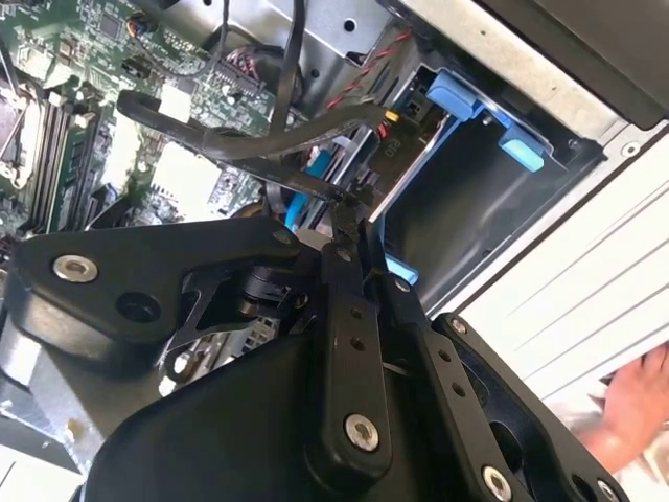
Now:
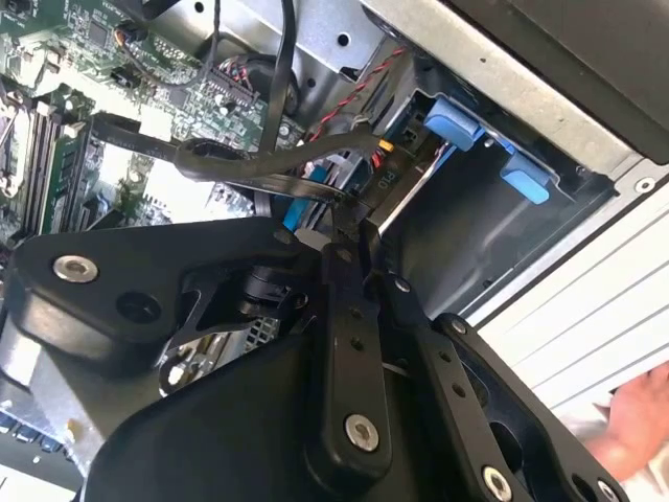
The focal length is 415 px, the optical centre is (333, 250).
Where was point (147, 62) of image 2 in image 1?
[157, 53]
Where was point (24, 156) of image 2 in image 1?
[34, 147]
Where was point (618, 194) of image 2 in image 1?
[606, 158]
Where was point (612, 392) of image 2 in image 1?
[606, 383]
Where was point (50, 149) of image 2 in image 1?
[61, 139]
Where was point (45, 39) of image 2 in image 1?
[57, 31]
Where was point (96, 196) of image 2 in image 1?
[104, 186]
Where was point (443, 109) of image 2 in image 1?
[445, 82]
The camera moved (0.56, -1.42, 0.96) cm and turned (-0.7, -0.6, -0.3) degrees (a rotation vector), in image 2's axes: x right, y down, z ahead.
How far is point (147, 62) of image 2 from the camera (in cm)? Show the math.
Same point in image 1: (157, 53)
Lens distortion: small
Without the rotation = (157, 53) rotated by (0.7, 0.6, 0.3) degrees = (162, 47)
Shift in x = 162 - 147 = 15 px
Pixels from centre = 162 - 333 = -171 px
Depth = (focal length · move right - pixels from centre · move ahead) / shift = (415 · 0.56 - (-171) · 0.96) / 15 = (232.4 - (-164.16)) / 15 = 396.56 / 15 = 26.4 cm
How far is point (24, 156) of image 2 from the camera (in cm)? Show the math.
Same point in image 1: (34, 147)
Lens distortion: small
Without the rotation = (34, 147) rotated by (0.7, 0.6, 0.3) degrees = (40, 141)
Shift in x = 40 - 24 = 16 px
Pixels from centre = 40 - 333 = -293 px
Depth = (focal length · move right - pixels from centre · move ahead) / shift = (415 · 0.56 - (-293) · 0.96) / 16 = (232.4 - (-281.28)) / 16 = 513.68 / 16 = 32.1 cm
